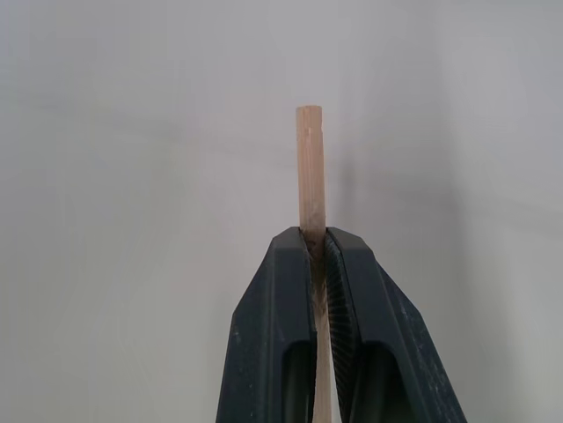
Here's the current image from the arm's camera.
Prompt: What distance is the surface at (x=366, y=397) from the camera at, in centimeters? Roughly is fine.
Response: 6 centimeters.

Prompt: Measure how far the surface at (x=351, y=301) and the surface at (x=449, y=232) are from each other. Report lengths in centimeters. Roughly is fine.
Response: 16 centimeters.

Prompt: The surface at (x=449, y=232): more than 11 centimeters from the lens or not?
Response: Yes.

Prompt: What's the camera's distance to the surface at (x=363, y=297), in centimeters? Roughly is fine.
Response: 7 centimeters.

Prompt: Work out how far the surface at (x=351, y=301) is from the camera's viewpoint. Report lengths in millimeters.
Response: 66 millimeters.

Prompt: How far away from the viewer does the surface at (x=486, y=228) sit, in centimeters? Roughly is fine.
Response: 20 centimeters.

